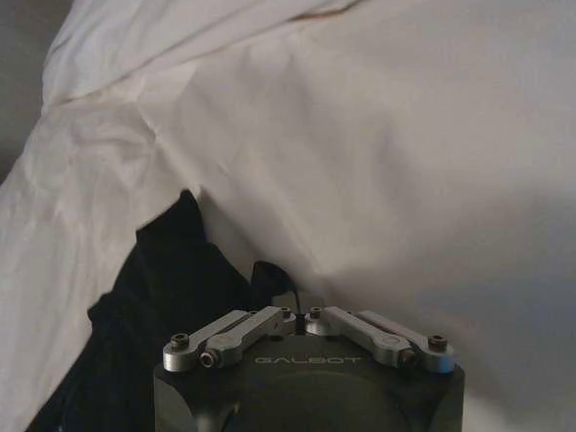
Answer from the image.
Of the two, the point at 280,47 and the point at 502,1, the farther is the point at 280,47.
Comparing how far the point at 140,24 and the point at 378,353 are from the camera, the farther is the point at 140,24.
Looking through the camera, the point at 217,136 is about 347 mm away.
